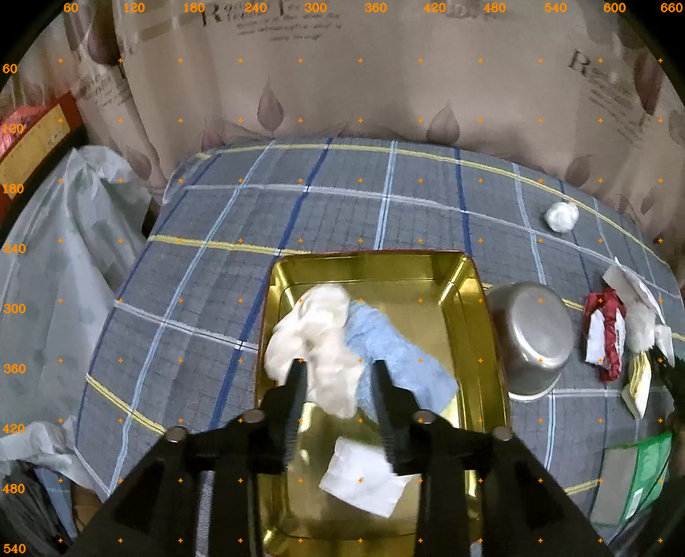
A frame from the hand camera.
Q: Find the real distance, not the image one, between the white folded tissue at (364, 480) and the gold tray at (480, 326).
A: 14.9 cm
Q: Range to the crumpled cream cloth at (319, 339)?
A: 17.0 cm
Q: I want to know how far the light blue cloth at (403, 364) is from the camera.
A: 17.7 cm
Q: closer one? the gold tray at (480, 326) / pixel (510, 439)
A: Pixel (510, 439)
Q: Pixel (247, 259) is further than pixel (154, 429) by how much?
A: 9.1 cm
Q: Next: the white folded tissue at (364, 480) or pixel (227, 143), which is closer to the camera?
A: The white folded tissue at (364, 480)
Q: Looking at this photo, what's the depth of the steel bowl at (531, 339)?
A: 17.4 cm
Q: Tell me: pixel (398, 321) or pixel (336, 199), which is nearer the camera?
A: Pixel (398, 321)
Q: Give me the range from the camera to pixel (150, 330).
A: 23.7 cm
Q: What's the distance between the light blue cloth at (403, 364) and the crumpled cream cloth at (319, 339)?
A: 6.2 cm
